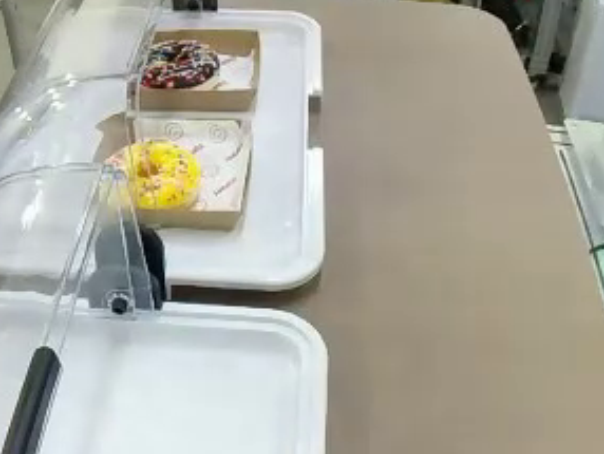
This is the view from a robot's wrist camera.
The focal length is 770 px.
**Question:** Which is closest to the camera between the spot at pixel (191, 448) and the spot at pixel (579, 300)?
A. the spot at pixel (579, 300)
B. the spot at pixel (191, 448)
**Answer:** B

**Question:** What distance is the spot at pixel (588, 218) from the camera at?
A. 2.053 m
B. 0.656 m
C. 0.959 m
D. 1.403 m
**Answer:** C

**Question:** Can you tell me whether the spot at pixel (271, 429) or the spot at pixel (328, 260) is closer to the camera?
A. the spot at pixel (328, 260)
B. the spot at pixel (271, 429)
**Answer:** B

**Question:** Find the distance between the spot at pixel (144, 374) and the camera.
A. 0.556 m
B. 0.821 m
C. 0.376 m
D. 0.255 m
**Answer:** A

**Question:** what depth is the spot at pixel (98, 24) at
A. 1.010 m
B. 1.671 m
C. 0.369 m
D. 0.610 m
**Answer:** D

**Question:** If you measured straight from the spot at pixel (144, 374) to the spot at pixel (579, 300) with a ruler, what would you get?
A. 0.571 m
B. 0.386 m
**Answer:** B

